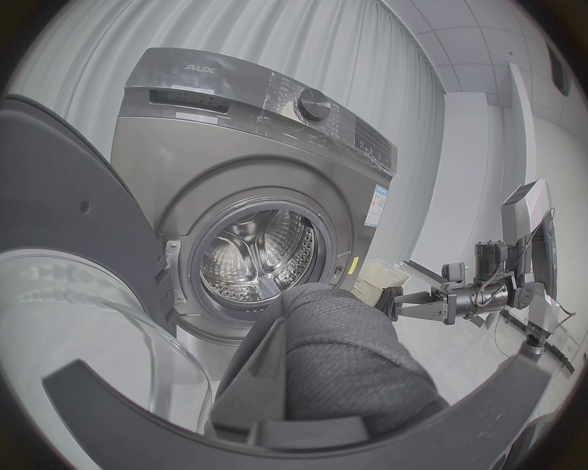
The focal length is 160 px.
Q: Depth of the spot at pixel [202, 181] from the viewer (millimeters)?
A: 217
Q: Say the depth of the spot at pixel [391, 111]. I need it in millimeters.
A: 978
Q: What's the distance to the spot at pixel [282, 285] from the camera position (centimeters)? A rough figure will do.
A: 52
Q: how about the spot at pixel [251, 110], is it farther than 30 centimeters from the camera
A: no
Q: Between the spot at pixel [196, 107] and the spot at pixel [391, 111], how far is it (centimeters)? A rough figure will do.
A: 150
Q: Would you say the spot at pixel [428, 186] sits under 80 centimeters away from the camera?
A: no
